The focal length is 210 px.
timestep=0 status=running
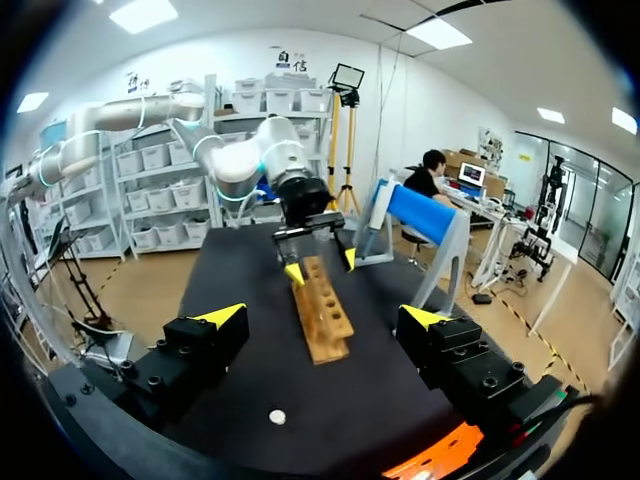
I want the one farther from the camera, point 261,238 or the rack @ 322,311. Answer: Point 261,238 lies farther out.
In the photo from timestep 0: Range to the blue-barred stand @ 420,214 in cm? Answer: Estimated at 38.0 cm.
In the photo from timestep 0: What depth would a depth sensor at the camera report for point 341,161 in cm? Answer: Around 252.7 cm.
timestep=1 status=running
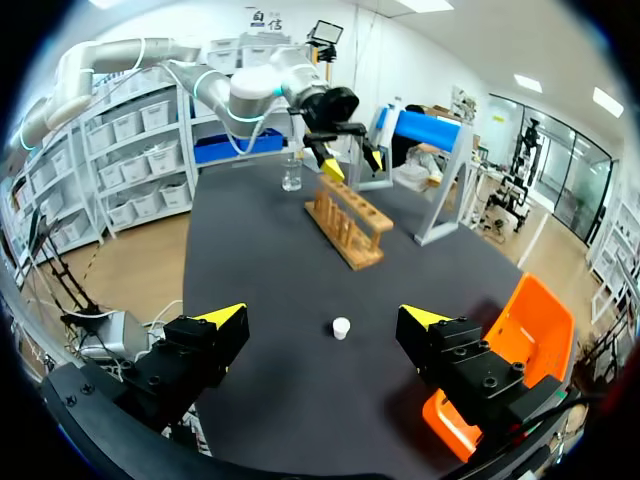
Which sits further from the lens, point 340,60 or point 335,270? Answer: Point 340,60 is deeper.
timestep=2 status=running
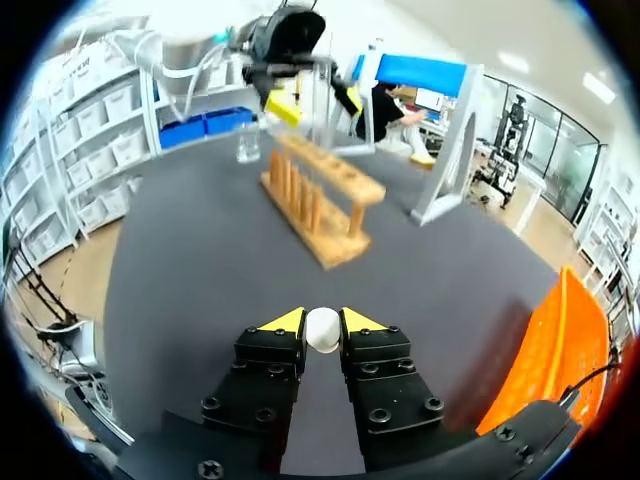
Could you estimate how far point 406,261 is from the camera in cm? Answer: Estimated at 25.4 cm.
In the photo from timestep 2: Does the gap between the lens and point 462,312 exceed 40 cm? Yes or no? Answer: no
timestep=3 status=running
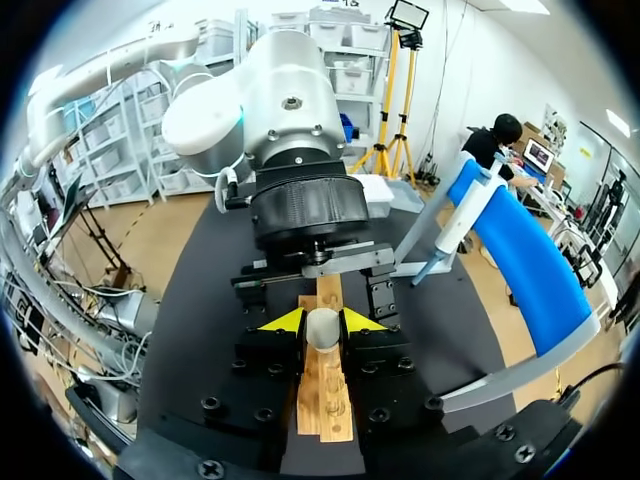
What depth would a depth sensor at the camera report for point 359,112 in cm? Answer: It's about 198.3 cm away.
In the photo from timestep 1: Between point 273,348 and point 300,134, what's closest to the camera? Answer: Point 273,348, I think.
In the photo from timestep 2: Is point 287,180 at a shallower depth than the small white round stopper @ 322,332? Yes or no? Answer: no
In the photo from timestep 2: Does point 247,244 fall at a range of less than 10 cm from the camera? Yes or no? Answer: no
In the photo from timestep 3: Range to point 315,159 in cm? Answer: About 15.9 cm.
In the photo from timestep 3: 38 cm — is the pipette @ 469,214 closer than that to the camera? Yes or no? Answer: yes
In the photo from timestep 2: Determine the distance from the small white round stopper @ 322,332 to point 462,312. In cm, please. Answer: approx 19.1 cm
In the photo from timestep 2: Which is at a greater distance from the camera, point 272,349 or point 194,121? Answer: That would be point 194,121.
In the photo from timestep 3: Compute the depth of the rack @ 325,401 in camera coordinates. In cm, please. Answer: Around 17.9 cm.
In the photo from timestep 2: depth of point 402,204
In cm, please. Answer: Around 35.6 cm.
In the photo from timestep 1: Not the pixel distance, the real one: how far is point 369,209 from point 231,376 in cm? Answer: ~34.5 cm
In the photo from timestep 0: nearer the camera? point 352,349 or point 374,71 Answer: Pretty sure it's point 352,349.
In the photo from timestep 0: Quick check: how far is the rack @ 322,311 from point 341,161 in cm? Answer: Best guess: 241.3 cm.
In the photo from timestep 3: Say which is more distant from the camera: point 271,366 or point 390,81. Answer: My answer is point 390,81.
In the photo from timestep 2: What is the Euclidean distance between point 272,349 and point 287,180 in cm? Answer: My estimate is 25.9 cm.
